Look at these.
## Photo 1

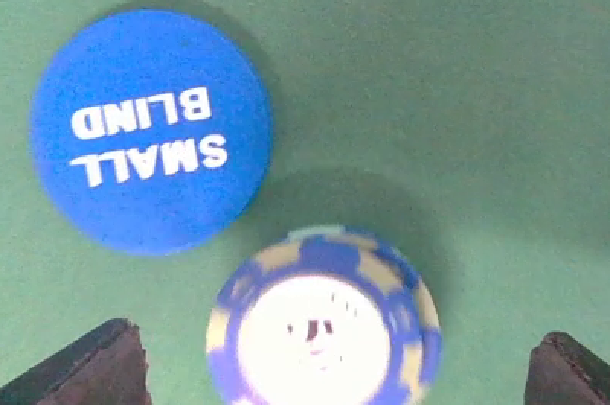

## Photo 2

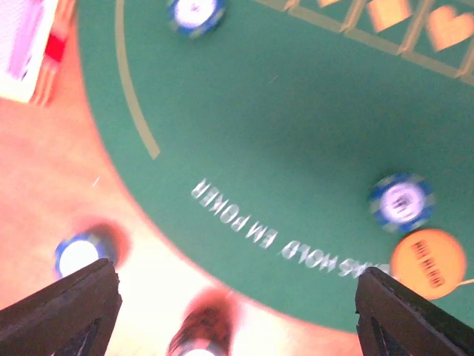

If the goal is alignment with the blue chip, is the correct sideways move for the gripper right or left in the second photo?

right

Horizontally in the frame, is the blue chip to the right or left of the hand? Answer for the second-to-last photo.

left

